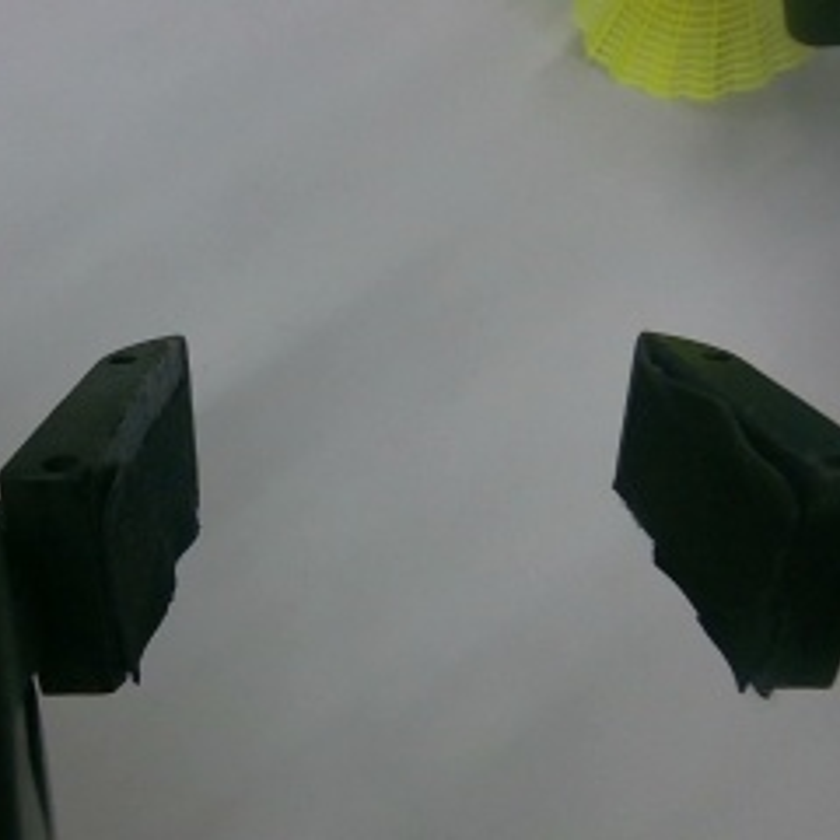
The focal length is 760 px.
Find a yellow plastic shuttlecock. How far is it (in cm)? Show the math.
Location: (684, 47)
Edges: (586, 50), (810, 50)
Size in the image = 810 − 586 = 224 px
Actual size ≈ 5.7 cm
Distance = focal length × actual size / size in the image = 760 × 5.7 / 224 = 19.3 cm
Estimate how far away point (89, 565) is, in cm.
7.5
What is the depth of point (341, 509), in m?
0.197
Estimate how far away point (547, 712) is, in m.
0.196
